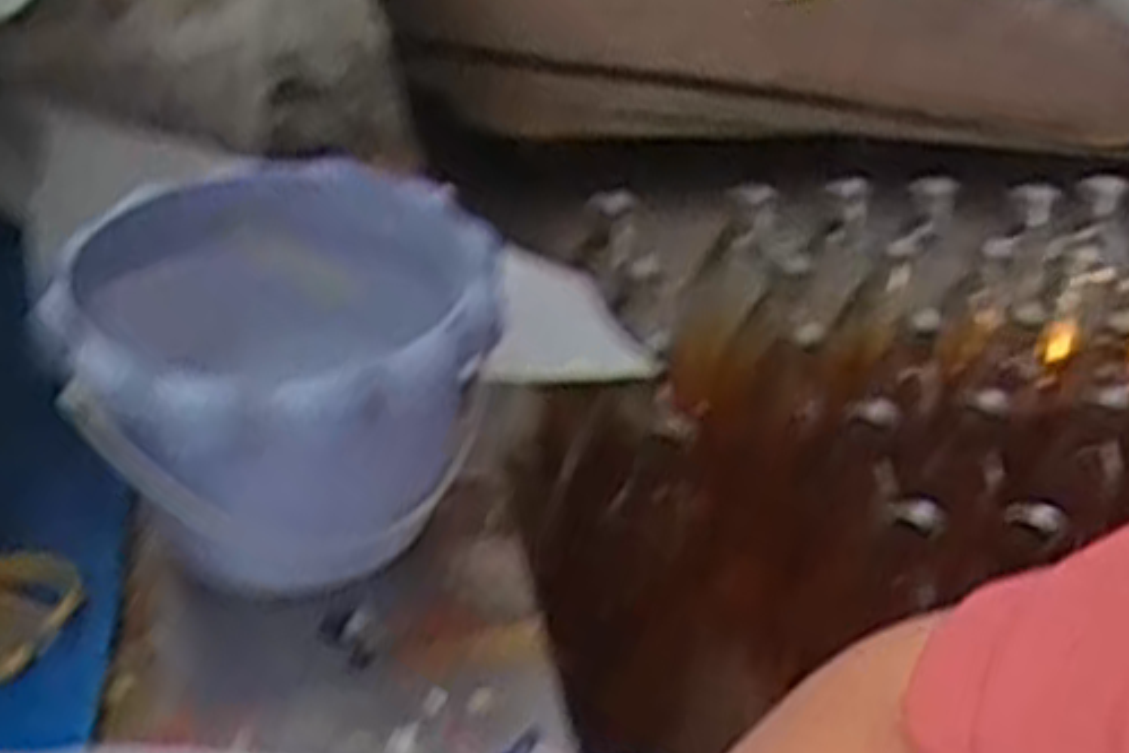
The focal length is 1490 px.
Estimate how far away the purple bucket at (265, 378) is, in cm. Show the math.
Opposite edges: (30, 328), (503, 328)
True size ≈ 18.2 cm
Size in pixels = 503 − 30 = 473 px
Depth = focal length × true size ÷ size in pixels = 1490 × 18.2 ÷ 473 = 57.3 cm
